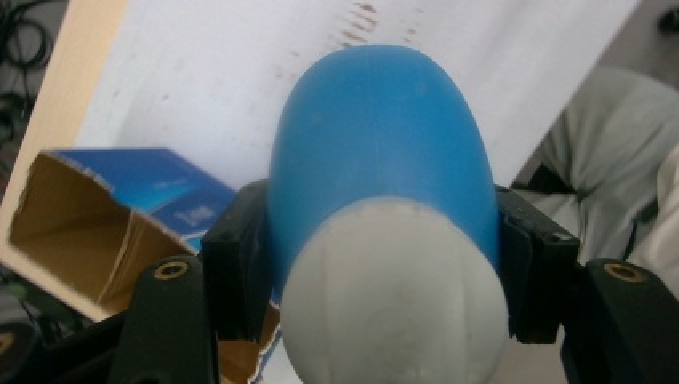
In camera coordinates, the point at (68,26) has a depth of 0.438 m.
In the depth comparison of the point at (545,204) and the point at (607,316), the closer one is the point at (607,316).
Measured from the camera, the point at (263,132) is 0.423 m away.
